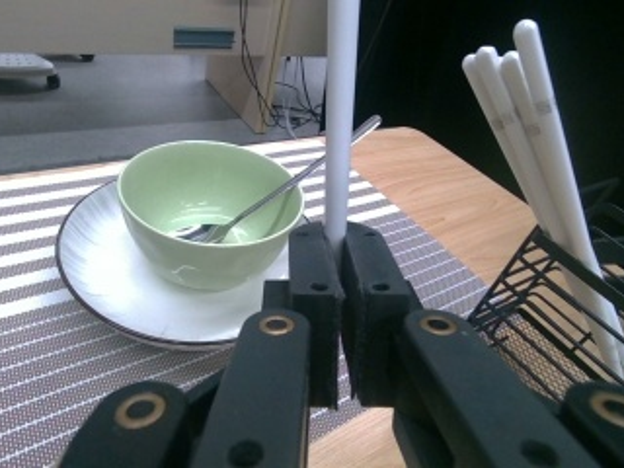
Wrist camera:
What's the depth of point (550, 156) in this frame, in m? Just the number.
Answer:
0.177
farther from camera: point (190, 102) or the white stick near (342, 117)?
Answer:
point (190, 102)
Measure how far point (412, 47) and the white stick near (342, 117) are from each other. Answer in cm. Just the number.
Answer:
126.3
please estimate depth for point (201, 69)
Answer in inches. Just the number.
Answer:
83.4
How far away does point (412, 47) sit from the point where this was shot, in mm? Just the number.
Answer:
1217
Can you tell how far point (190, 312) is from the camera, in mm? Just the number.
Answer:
274
